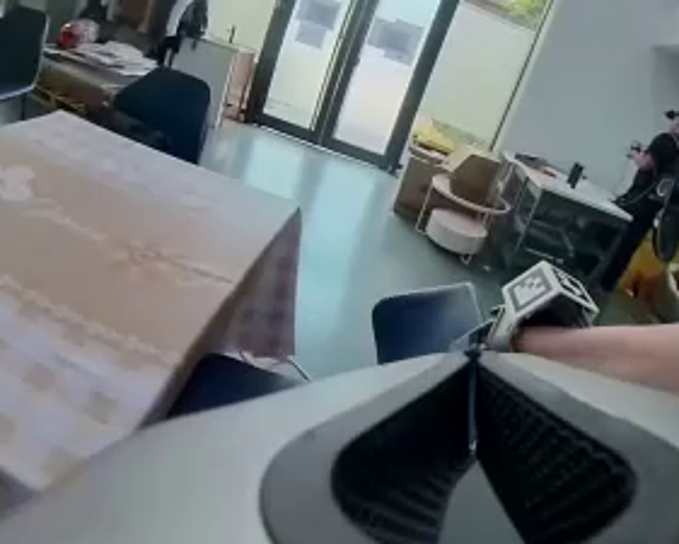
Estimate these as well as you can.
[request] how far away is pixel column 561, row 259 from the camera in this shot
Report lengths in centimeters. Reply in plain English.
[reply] In camera coordinates, pixel column 561, row 259 has a depth of 240.5cm.
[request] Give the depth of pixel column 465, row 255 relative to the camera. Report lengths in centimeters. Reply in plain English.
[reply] The range from the camera to pixel column 465, row 255 is 257.2cm.
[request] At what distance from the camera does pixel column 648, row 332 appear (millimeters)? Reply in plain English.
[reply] Pixel column 648, row 332 sits 255mm from the camera.
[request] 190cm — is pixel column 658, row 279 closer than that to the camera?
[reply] nope
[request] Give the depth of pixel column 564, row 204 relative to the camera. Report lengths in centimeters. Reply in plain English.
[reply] Relative to the camera, pixel column 564, row 204 sits at a depth of 194.0cm.
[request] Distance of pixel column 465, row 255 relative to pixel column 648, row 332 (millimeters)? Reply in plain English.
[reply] The distance from pixel column 648, row 332 to pixel column 465, row 255 is 2408mm.
